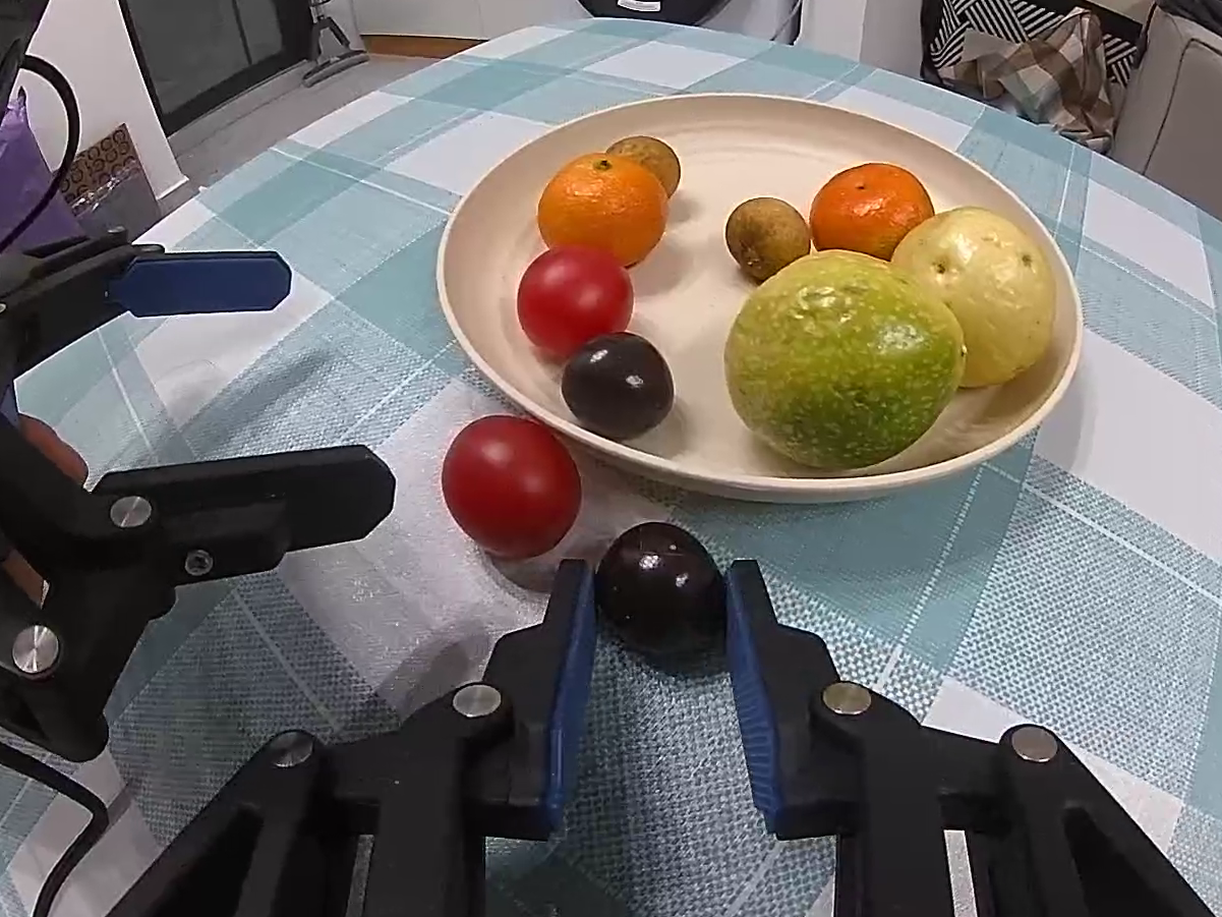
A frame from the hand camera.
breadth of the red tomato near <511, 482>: 1.2in
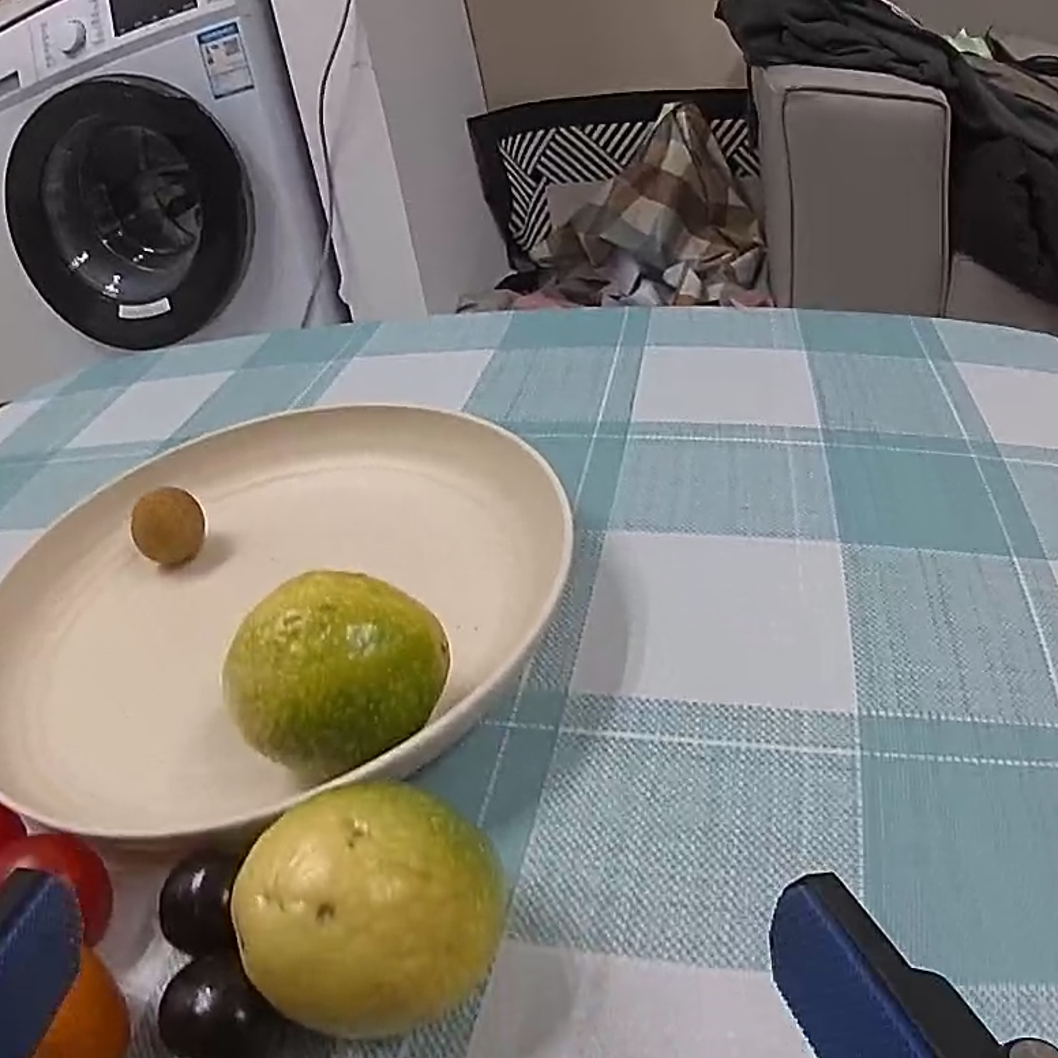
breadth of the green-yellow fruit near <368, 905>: 1.9in
